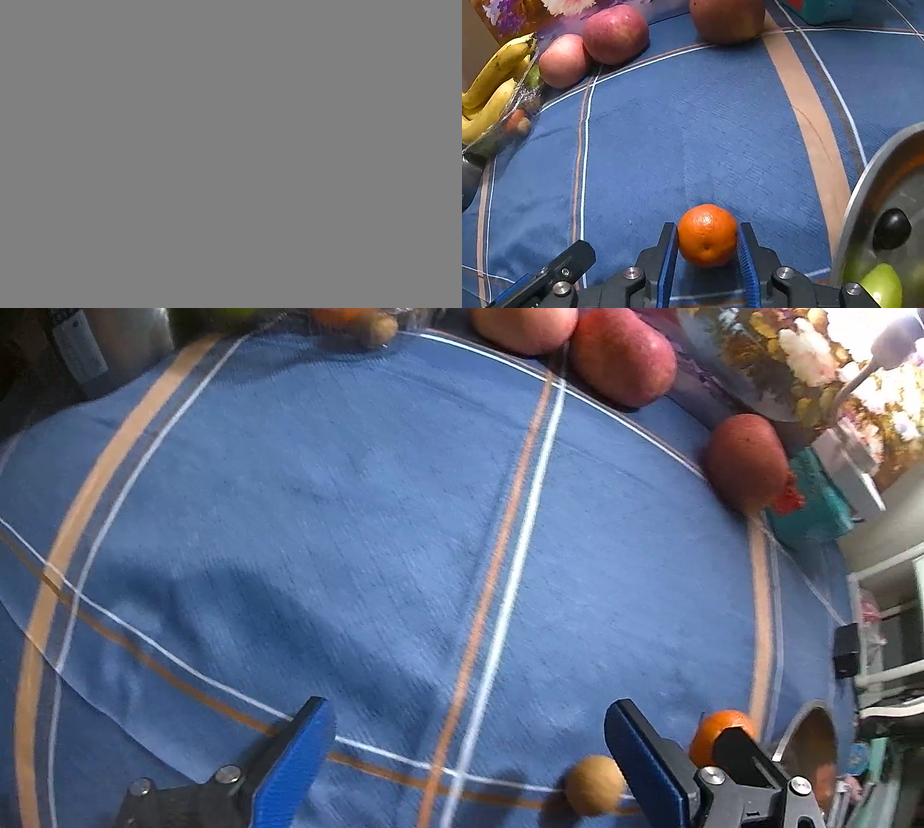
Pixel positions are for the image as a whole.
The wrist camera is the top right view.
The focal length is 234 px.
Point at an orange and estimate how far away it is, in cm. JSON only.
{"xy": [707, 235], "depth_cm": 11.7}
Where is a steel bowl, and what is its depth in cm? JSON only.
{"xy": [858, 197], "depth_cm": 11.3}
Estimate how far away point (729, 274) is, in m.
0.14
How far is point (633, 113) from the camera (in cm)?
20.9
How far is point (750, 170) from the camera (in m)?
0.17
